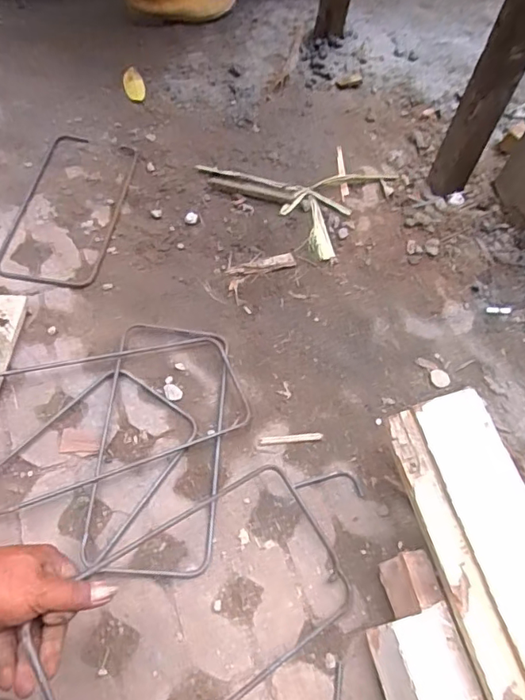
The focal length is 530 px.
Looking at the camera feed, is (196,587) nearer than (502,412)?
Yes

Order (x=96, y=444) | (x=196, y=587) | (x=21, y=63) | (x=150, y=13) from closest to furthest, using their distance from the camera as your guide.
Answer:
(x=196, y=587) < (x=96, y=444) < (x=21, y=63) < (x=150, y=13)

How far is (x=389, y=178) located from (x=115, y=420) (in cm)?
69.0

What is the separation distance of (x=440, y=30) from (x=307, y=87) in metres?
0.431

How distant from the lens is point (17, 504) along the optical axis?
65.7cm

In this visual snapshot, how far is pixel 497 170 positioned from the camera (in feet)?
3.390

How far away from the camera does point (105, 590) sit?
1.484 ft

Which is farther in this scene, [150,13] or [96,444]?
[150,13]

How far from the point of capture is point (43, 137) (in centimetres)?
102.0

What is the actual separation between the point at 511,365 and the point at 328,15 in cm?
88.4

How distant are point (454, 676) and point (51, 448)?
536 mm

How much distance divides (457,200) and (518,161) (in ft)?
0.380

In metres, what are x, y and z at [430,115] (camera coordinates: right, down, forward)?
(0.353, -0.495, 1.126)

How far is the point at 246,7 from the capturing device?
1307mm

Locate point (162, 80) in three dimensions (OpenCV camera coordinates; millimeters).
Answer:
(-216, -580, 1142)

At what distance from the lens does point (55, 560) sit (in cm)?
45.0

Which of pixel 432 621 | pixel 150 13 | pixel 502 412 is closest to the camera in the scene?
pixel 432 621

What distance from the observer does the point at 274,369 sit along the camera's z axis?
796 millimetres

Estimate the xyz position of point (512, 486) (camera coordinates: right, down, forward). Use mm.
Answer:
(265, 145, 564)

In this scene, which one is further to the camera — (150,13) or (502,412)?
(150,13)

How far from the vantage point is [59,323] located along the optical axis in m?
0.801

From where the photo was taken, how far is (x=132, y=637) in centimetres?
59.2

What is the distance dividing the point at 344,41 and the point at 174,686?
4.286 feet
